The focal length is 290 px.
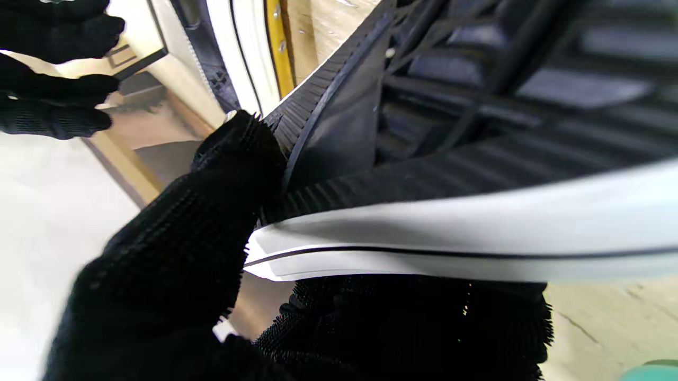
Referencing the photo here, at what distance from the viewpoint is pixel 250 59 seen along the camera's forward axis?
20.0cm

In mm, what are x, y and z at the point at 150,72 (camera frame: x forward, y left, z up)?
(710, 446, 320)

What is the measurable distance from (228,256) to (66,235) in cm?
60.7

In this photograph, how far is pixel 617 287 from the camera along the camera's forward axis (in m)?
0.148

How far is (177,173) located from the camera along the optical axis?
0.600 metres

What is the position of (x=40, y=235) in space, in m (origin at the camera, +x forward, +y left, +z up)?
(0.488, 0.498, -0.056)

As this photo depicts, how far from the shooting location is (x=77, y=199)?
526 millimetres

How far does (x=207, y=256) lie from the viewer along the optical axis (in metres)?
0.065

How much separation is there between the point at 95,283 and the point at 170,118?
727 millimetres

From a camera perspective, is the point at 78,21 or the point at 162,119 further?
the point at 162,119

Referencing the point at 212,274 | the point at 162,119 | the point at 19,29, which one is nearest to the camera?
the point at 212,274

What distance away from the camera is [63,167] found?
1.801 feet

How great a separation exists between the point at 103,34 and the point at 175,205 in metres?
0.210

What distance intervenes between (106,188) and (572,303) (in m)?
0.686

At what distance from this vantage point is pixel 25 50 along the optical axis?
184 millimetres

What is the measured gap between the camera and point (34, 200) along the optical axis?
51.4cm

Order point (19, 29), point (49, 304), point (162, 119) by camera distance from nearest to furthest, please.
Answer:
point (19, 29), point (49, 304), point (162, 119)

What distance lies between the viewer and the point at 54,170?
545 millimetres

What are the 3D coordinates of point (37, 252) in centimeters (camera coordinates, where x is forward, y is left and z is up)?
(47.5, 49.0, -8.3)

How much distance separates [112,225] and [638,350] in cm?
66.7

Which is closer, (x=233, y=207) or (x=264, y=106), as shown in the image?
(x=233, y=207)

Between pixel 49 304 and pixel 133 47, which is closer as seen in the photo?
pixel 49 304

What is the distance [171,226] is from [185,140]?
0.663m
